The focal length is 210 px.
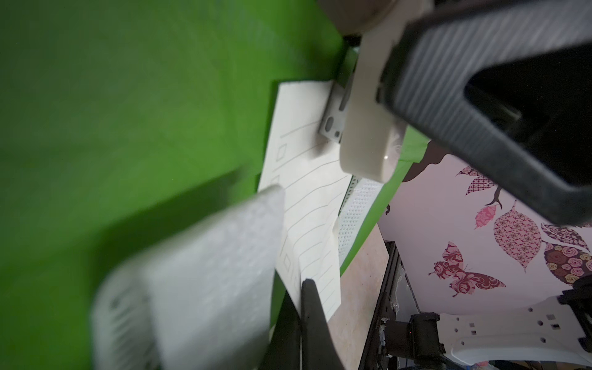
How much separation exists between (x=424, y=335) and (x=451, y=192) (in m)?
0.407

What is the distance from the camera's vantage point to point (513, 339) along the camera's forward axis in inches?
11.99

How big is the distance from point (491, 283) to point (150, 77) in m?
0.955

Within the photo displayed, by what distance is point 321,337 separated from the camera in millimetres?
64

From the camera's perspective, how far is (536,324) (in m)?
0.293

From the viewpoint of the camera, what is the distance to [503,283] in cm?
63.9

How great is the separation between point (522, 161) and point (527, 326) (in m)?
0.418

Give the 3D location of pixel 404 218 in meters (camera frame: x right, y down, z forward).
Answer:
(0.380, 0.129, 0.734)

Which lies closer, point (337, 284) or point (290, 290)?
point (290, 290)

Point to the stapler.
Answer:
[361,128]

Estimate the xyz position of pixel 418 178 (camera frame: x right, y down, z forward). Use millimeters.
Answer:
(395, -4, 674)

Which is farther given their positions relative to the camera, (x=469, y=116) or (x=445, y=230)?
(x=445, y=230)

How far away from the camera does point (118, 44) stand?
0.033 m

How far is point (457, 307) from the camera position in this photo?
2.420 feet

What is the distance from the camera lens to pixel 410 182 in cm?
68.9

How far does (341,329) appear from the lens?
1.270 feet

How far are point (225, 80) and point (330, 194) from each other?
0.084m

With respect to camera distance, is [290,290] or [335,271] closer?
[290,290]
